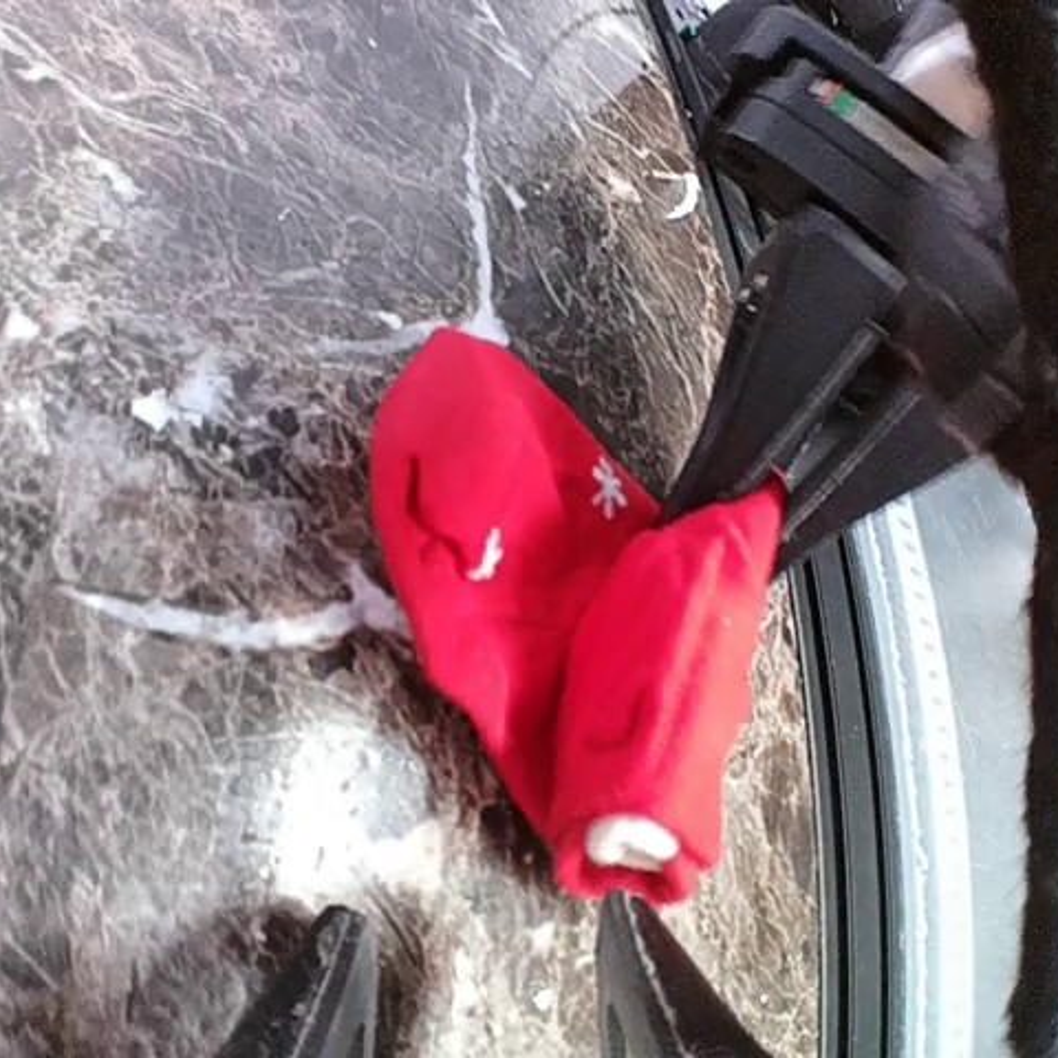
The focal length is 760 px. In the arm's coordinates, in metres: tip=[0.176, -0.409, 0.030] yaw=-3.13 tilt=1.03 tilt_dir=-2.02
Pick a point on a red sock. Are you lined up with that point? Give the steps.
Red sock: pixel (503, 508)
Going straight down, the gripper lands at: (409, 920)
Gap right in the image ~ 0.009 m
Gap up in the image ~ 0.066 m
Image right, in the arm's axes = (cos(yaw), sin(yaw)) = (cos(-3.13), sin(-3.13)) = (-1.000, -0.012)
Image up, in the arm's axes = (-sin(yaw), cos(yaw)) = (0.012, -1.000)
Move = gap right * image right + gap up * image up = 0.009 * (-1.000, -0.012) + 0.066 * (0.012, -1.000) = (-0.008, -0.066) m
Target = tip + move = (0.176, -0.409) + (-0.008, -0.066) = (0.168, -0.475) m
Length of the move = sqrt((-0.008)**2 + (-0.066)**2) = 0.066 m
Lined up (within 0.02 m)? 0.066 >= 0.02, so no
